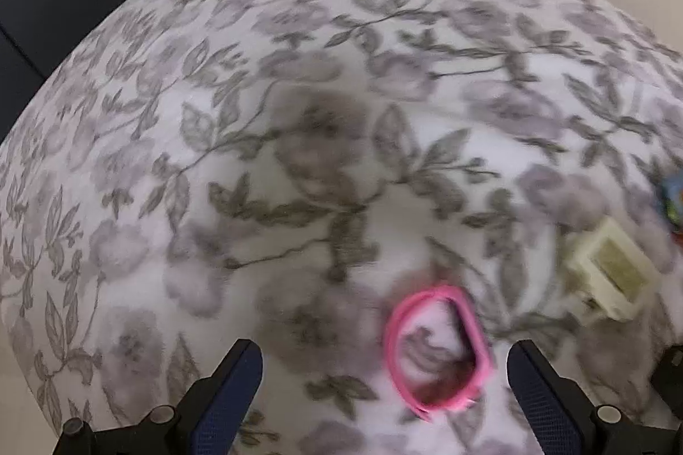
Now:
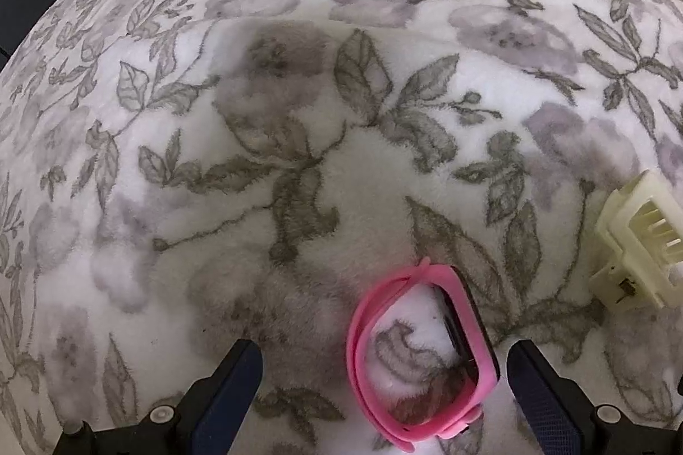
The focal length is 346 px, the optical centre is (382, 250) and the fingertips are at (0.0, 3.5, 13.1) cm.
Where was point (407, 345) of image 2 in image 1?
[427, 344]
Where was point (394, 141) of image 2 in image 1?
[419, 195]
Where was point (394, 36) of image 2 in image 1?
[418, 109]
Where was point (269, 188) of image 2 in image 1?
[325, 226]
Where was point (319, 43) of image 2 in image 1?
[360, 114]
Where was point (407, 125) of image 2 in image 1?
[429, 183]
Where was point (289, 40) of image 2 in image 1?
[338, 109]
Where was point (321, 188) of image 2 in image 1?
[365, 228]
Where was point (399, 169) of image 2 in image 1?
[422, 216]
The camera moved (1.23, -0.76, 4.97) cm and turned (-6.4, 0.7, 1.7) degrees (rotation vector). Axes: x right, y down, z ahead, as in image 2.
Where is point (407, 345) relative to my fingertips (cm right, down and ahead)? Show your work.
In image 1: (427, 344)
Lens distortion: small
Corrected for the turn = (427, 344) rotated by (6.4, -0.7, -1.7) degrees = (424, 302)
Shift in y = 302 - 345 = -43 px
Pixels from centre = 302 - 250 = 52 px
Depth = (focal length * move down - pixels from centre * move ahead) / shift = (346 * (-0.76) - 52 * 4.97) / (-43) = (-262.96 - 258.44) / (-43) = -521.4 / (-43) = 12.1 cm
Right of the camera = (x - centre x) * depth / focal length = (407 - 382) * 12.1 / 346 = 0.9 cm
Down from the camera = (y - centre y) * depth / focal length = (345 - 250) * 12.1 / 346 = 3.3 cm
From the fingertips = (right, down, depth) - fingertips = (0.9, 3.3, 12.1) - (0.0, 3.5, 13.1) = (0.9, -0.2, -1.0) cm
Between the fingers? yes
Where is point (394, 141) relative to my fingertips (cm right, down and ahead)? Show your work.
In image 1: (419, 195)
Lens distortion: small
Corrected for the turn = (419, 195) rotated by (6.4, -0.7, -1.7) degrees = (413, 154)
Shift in x = 413 - 394 = 19 px
Pixels from centre = 413 - 382 = 31 px
Depth = (focal length * move right - pixels from centre * move ahead) / shift = (346 * 1.23 - 31 * 4.97) / 19 = (425.58 - 154.07) / 19 = 271.51 / 19 = 14.3 cm
Right of the camera ≈ 0.5 cm
Down from the camera ≈ -4.7 cm
From the fingertips = (right, down, depth) - fingertips = (0.5, -4.7, 14.3) - (0.0, 3.5, 13.1) = (0.5, -8.2, 1.2) cm
Between the fingers? no
